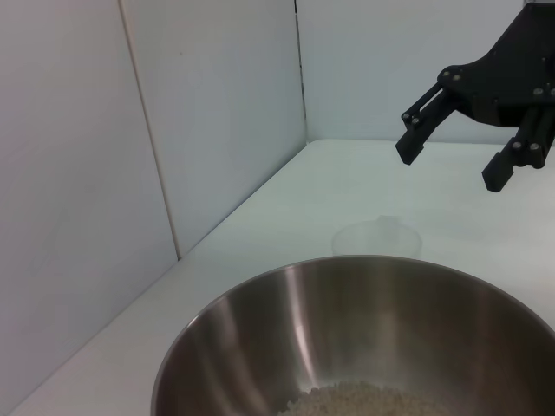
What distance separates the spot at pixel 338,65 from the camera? ~80.6 centimeters
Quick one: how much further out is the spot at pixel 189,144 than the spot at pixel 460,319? ~22.0 centimeters
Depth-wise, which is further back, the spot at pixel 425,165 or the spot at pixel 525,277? The spot at pixel 425,165
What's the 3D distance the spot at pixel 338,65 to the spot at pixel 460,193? ~28.7 centimeters
